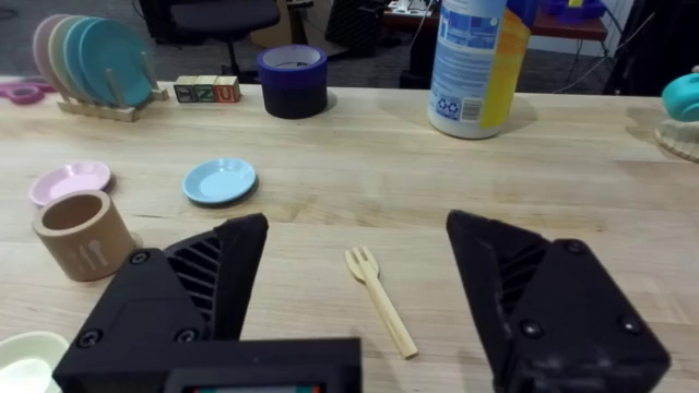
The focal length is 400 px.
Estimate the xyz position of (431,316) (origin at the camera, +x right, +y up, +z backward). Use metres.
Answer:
(0.063, -0.101, -0.323)

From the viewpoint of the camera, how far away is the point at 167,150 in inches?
19.93

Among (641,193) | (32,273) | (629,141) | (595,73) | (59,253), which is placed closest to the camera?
(59,253)

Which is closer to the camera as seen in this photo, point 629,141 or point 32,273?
point 32,273

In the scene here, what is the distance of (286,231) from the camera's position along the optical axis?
39.5 cm

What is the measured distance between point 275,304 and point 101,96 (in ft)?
1.326

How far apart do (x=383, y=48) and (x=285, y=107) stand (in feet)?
8.843

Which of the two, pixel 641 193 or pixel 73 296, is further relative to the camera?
pixel 641 193

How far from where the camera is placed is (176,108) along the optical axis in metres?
0.591

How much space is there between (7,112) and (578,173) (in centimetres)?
78.0

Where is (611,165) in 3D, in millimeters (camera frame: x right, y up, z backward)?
(311, 31, -484)

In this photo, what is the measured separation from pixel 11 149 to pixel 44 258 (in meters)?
0.235

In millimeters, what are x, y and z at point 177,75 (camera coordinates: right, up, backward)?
(-1178, 769, -2663)

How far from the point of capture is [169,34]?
3064mm

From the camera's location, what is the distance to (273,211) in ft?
1.371

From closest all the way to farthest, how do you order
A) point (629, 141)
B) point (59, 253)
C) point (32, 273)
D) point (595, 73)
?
point (59, 253)
point (32, 273)
point (629, 141)
point (595, 73)

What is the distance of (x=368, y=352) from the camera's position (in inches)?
11.78

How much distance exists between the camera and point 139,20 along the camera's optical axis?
11.328 feet

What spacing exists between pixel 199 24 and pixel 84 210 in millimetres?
1772

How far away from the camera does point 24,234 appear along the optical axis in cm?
39.2

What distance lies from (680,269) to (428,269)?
22.9 cm

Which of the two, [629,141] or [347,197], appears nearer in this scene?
[347,197]

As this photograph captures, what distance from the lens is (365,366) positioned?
29.1 cm
